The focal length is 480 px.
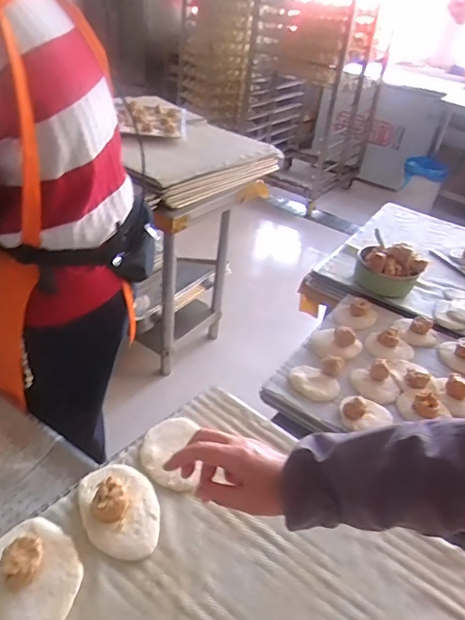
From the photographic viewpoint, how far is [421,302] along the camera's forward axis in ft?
3.572

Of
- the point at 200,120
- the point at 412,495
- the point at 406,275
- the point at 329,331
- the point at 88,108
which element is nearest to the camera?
the point at 412,495

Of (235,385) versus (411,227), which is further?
(235,385)

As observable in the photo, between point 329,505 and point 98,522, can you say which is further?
point 98,522

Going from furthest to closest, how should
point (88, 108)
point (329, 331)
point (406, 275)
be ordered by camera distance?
1. point (406, 275)
2. point (329, 331)
3. point (88, 108)

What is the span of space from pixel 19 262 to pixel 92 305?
143 millimetres

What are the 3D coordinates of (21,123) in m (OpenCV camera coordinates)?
(-0.288, -0.255, 0.659)

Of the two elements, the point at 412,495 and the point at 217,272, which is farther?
the point at 217,272

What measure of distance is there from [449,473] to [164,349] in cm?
160.2

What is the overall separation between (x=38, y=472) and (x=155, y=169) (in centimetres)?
108.6

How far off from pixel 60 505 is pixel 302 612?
0.919ft

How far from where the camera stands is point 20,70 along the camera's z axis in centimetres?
64.1

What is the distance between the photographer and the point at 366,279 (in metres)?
1.104

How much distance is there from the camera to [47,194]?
740 mm

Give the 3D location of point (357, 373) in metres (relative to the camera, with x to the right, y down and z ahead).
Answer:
(0.232, 0.118, 0.895)

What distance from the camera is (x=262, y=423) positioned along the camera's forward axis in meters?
0.671

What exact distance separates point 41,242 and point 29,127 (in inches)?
7.14

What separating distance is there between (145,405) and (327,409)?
1.234 m

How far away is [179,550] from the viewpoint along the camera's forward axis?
0.518 meters

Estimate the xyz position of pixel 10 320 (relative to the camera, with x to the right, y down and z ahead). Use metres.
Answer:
(-0.397, 0.019, 0.862)

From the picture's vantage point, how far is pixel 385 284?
1.073 meters

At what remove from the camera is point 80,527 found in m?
0.518

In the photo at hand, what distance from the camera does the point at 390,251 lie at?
3.500ft
